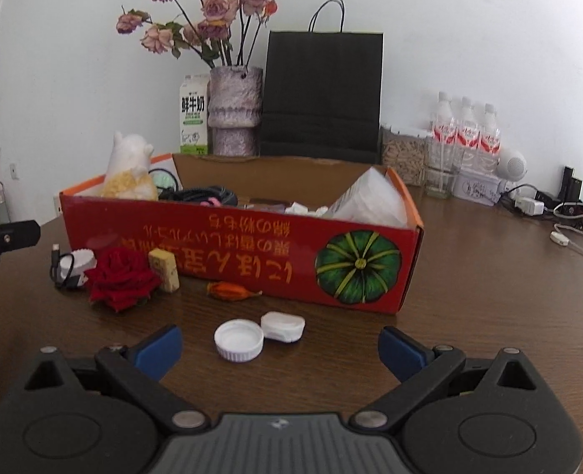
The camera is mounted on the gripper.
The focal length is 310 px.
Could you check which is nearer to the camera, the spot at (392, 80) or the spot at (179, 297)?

The spot at (179, 297).

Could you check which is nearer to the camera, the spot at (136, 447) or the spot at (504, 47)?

The spot at (136, 447).

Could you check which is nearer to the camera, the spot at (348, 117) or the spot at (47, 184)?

The spot at (348, 117).

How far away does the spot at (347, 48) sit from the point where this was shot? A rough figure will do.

~56 cm.

